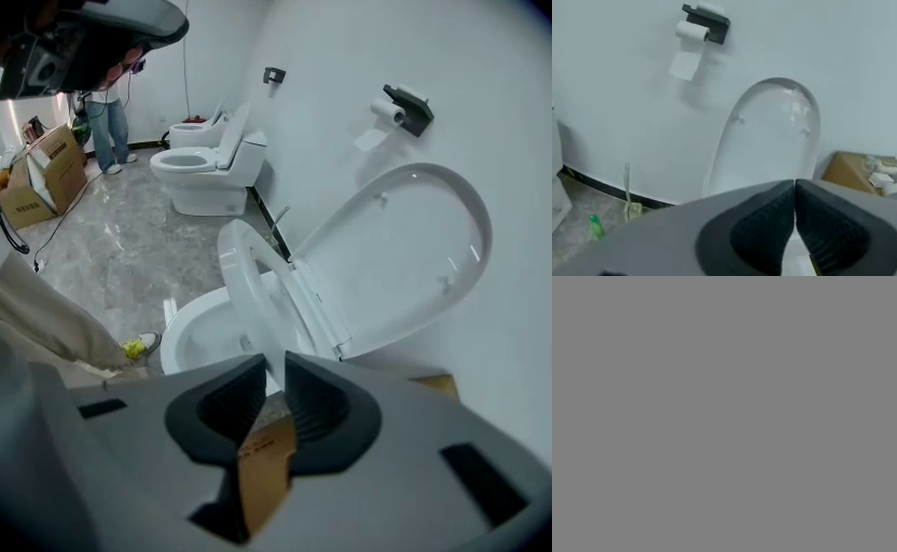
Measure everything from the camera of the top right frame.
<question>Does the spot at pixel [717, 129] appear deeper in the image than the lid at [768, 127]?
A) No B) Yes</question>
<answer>B</answer>
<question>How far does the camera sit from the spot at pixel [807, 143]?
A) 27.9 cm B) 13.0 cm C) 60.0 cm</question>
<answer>C</answer>
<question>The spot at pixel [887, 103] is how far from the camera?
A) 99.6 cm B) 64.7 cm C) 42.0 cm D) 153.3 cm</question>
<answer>B</answer>
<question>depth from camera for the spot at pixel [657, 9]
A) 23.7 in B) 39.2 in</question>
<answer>A</answer>
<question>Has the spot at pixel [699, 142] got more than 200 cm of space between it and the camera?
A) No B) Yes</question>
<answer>A</answer>
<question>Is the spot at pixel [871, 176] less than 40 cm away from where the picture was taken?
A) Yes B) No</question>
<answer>B</answer>
